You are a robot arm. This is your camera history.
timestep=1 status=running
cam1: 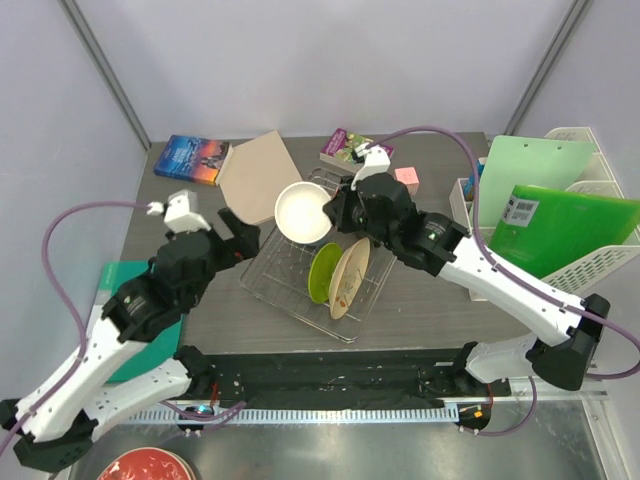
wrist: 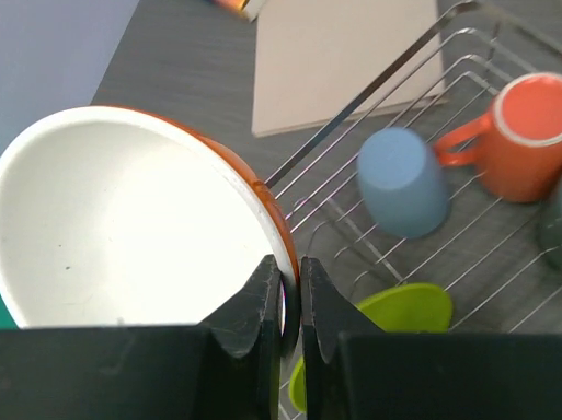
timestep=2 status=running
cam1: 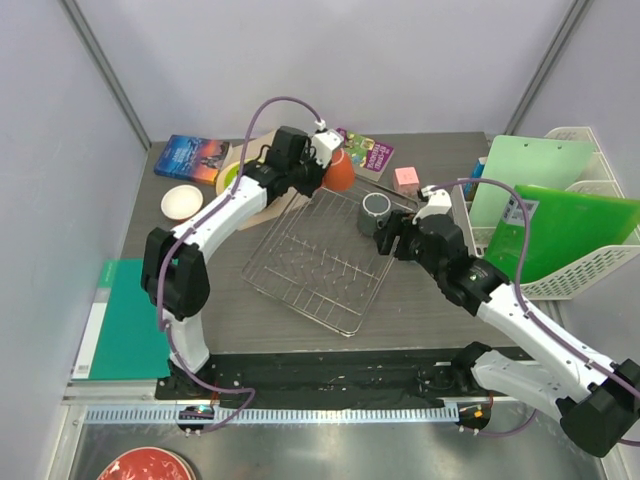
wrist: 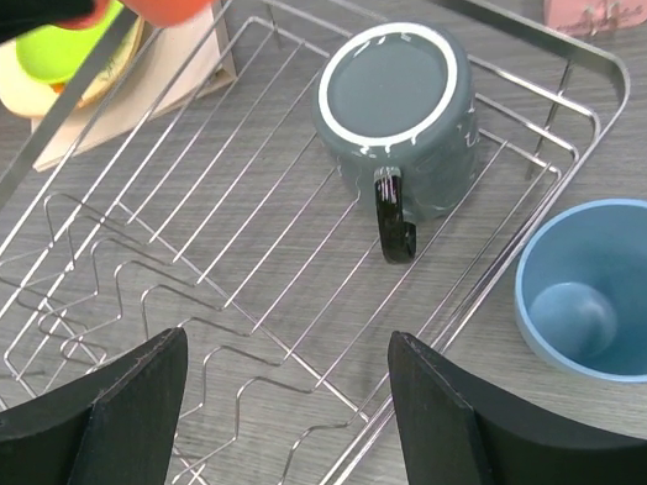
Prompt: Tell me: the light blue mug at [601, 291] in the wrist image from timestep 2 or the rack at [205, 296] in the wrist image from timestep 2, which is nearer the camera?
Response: The light blue mug

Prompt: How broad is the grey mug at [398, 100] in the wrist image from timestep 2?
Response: ~75 millimetres

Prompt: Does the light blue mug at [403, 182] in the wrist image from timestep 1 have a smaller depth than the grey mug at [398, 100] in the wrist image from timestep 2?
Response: Nope

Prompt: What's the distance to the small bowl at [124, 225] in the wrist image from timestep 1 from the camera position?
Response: ~166 millimetres

